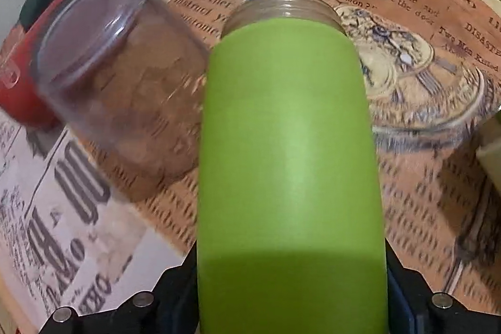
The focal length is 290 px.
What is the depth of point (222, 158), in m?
0.09
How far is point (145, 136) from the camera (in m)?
0.11
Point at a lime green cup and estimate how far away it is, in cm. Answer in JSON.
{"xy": [293, 272], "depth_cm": 7.2}
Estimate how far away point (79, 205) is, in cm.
14.4
